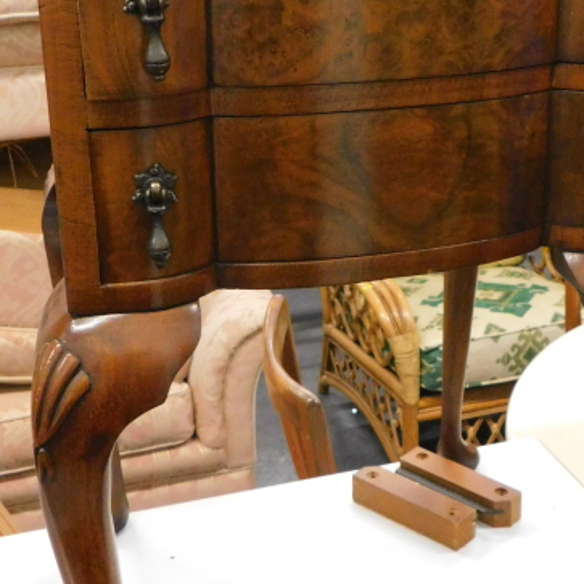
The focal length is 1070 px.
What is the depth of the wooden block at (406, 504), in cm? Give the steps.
Endpoints: (352, 476), (474, 535)
Physical size: about 13.4 cm
Apparent size = sqrt((474 - 352)^2 + (535 - 476)^2) = 136 px
Distance from the camera = focal length * physical size / apparent size = 1070 * 13.4 / 136 = 105.4 cm
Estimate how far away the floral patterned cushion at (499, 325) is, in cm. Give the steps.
Endpoints: (418, 337), (564, 314)
Physical size: about 32.6 cm
Apparent size = sqrt((564 - 418)^2 + (337 - 314)^2) = 148 px
Distance from the camera = focal length * physical size / apparent size = 1070 * 32.6 / 148 = 235.7 cm
